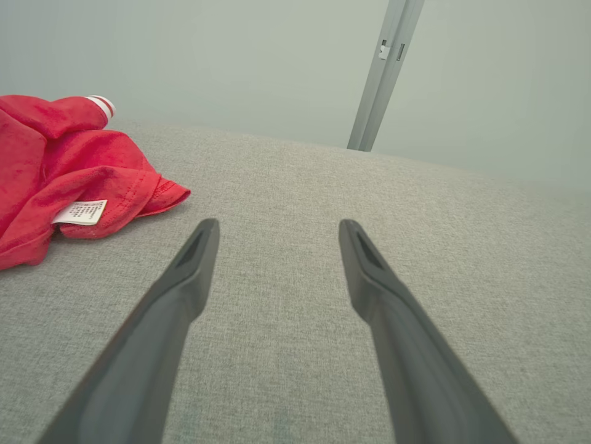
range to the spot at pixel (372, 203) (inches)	12.5
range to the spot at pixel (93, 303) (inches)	6.9
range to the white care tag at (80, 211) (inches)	7.8
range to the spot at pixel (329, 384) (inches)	6.8
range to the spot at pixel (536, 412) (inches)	7.3
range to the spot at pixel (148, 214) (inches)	9.0
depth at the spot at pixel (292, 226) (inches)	10.4
